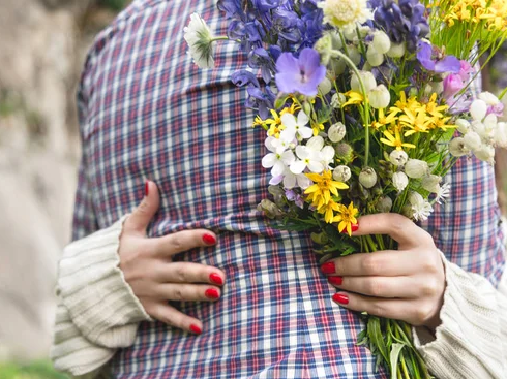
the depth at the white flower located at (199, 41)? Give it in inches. 41.2 in, roughly.
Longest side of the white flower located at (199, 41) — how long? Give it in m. I'd say 0.058 m.
